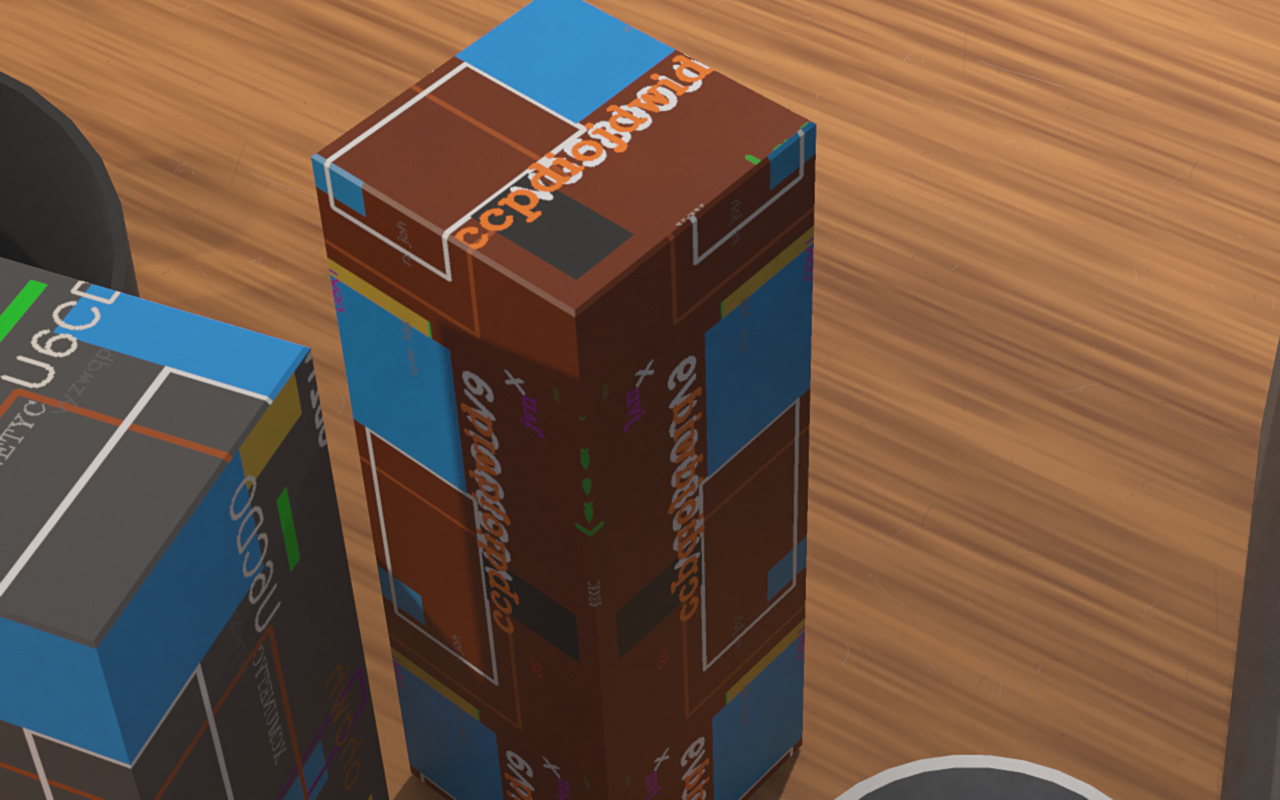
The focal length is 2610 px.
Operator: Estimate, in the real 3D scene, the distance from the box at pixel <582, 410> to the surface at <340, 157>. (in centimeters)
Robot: 6.7 cm
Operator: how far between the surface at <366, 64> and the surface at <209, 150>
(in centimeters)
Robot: 6.0 cm
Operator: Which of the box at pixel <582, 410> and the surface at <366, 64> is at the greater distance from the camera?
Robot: the surface at <366, 64>
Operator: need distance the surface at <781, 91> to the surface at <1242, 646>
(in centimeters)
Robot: 25.9 cm
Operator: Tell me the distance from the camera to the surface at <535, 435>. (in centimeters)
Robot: 49.4 cm
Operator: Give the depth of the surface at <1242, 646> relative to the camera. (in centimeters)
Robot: 62.9 cm
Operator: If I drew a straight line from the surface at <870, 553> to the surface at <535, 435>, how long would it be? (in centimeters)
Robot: 20.4 cm
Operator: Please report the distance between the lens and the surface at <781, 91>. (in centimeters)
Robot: 80.9 cm
